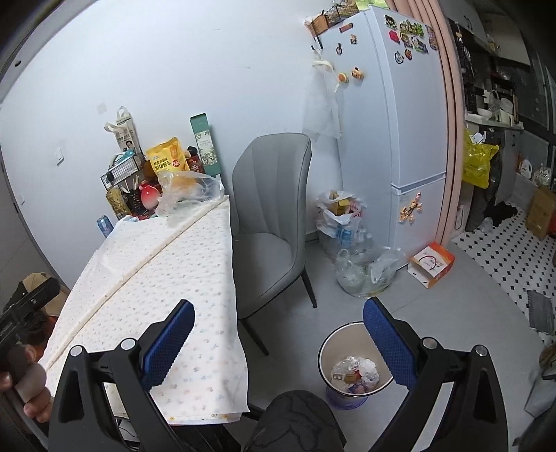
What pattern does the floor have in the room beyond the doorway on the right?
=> Dark spots on white
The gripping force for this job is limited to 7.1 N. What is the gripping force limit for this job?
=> The gripping force limit for this job is 7.1 N.
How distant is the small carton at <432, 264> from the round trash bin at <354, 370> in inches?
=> 31.5 inches
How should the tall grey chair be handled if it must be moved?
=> Grip it firmly by its frame and lift it rather than dragging it, so that the legs do not scrape the floor.
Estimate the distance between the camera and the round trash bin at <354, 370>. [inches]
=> 25.2 inches
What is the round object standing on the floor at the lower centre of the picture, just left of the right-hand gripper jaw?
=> It is a bin containing some discarded plastic.
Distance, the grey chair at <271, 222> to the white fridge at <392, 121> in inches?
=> 28.8 inches
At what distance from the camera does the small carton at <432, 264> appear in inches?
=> 39.8 inches
